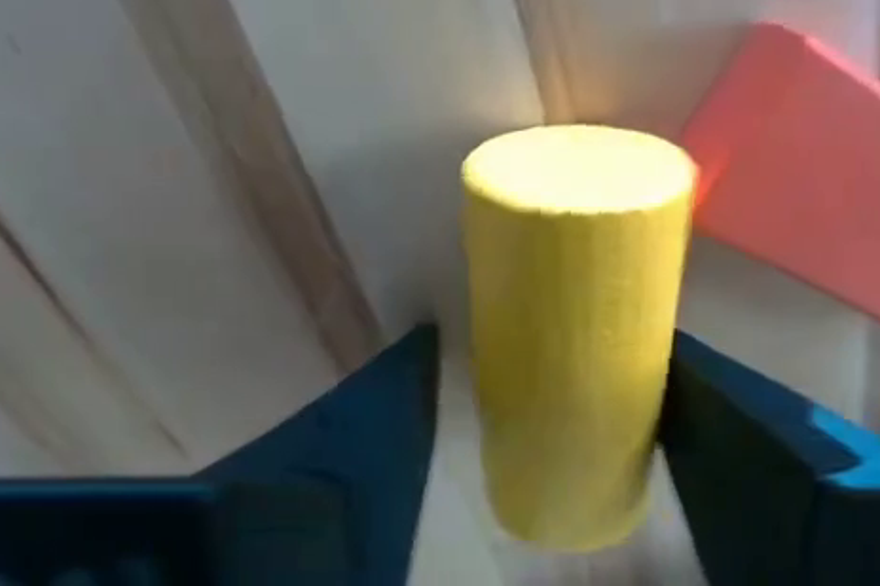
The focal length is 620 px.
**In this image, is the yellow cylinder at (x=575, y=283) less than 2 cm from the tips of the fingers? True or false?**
False

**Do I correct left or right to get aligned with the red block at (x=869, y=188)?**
Right

